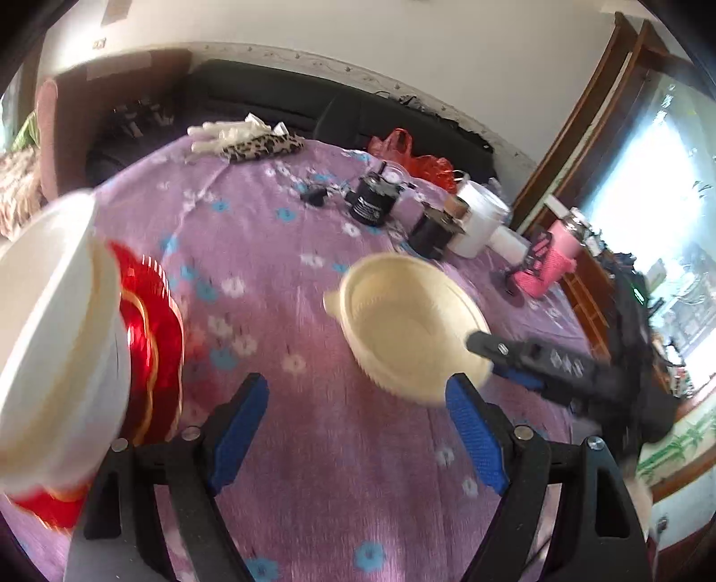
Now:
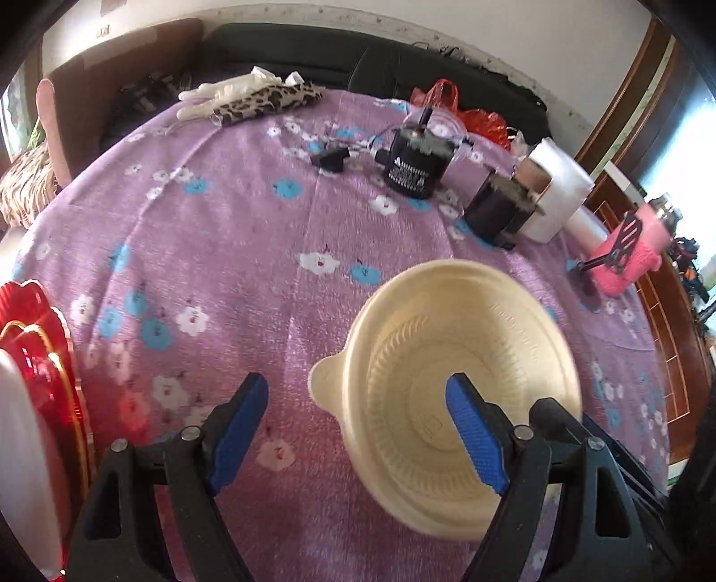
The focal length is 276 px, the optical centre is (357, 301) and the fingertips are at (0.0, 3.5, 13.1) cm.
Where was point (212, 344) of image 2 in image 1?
[248, 298]
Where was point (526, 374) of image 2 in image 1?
[455, 335]
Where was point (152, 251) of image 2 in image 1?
[196, 242]
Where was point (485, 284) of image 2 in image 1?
[420, 271]
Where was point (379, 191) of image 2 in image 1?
[347, 221]
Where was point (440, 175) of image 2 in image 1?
[389, 210]
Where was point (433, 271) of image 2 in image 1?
[384, 259]
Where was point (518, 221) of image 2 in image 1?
[445, 239]
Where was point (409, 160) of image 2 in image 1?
[369, 199]
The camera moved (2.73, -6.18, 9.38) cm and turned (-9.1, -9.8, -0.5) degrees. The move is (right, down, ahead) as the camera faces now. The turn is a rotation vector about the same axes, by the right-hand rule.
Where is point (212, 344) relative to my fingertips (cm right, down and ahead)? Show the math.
Match in image 1: (248, 298)
Lens distortion: significant, but it mostly cancels in the depth
With the camera's turn undone = (248, 298) rotated by (9.1, 9.8, 0.5) degrees = (299, 254)
Shift in y = 254 - 344 = -90 px
Pixels from centre = 254 - 301 = -47 px
Depth = (focal length · move down - pixels from centre · move ahead) / shift = (276 · (-6.18) - (-47) · 9.38) / (-90) = (-1705.68 - (-440.86)) / (-90) = -1264.82 / (-90) = 14.1 cm
Right of the camera ≈ -8.3 cm
Down from the camera ≈ 2.4 cm
Offset = (right, down, depth) - fingertips = (-8.3, 2.4, 14.1) - (0.0, 3.5, 13.1) = (-8.3, -1.1, 1.0) cm
If I closed now, would that point be between the fingertips? no
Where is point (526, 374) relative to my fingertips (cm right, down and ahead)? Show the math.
Match in image 1: (455, 335)
Lens distortion: too large to triangulate
Estimated depth ≈ 15.2 cm
Right of the camera ≈ 11.1 cm
Down from the camera ≈ 4.8 cm
Offset = (right, down, depth) - fingertips = (11.1, 4.8, 15.2) - (0.0, 3.5, 13.1) = (11.1, 1.3, 2.1) cm
If I closed now, would that point be between the fingertips? no
